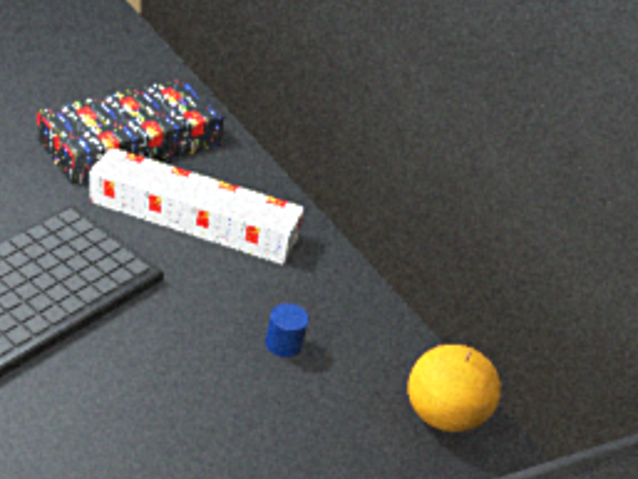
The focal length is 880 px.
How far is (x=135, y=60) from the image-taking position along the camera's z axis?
109.9 centimetres

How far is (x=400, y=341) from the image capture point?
793 millimetres

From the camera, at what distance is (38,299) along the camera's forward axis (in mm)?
729

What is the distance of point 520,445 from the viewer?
72.3cm

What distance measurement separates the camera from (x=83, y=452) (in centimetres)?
63.6

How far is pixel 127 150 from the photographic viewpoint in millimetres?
904

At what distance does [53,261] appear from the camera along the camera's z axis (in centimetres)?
76.8
